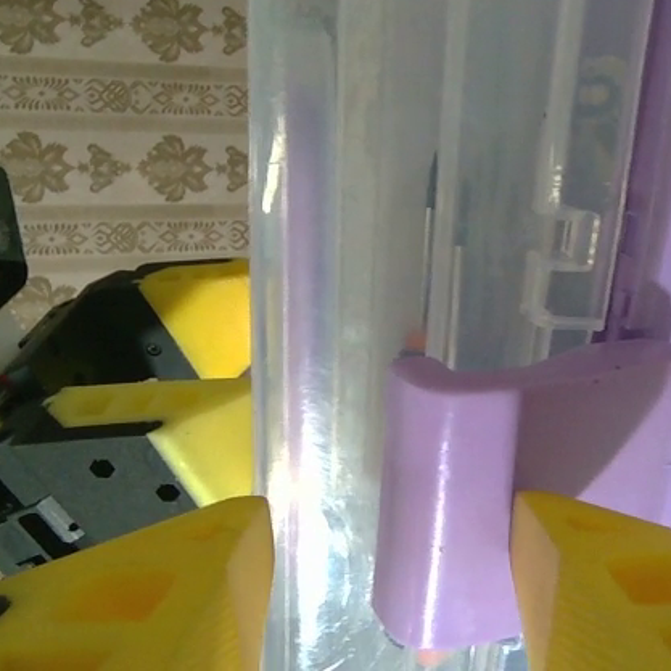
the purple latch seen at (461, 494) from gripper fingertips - 11 millimeters.
